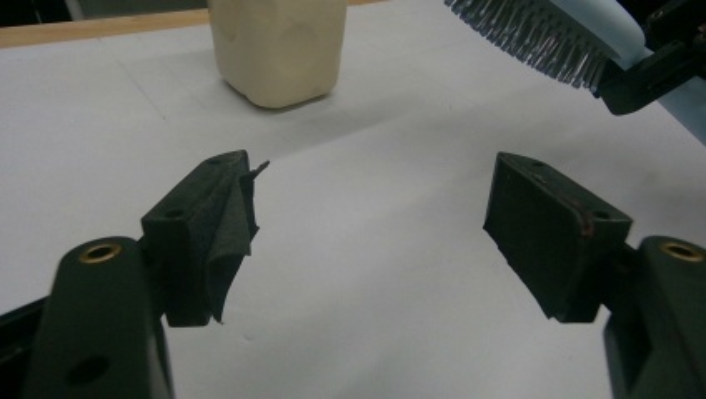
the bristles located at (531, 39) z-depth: 18.2cm.
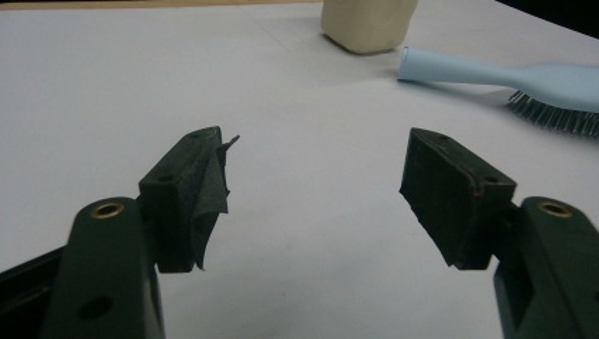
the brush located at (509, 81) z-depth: 27.1cm.
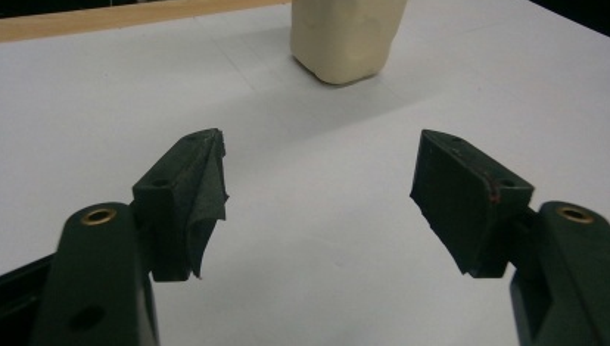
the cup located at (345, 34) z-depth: 26.1cm.
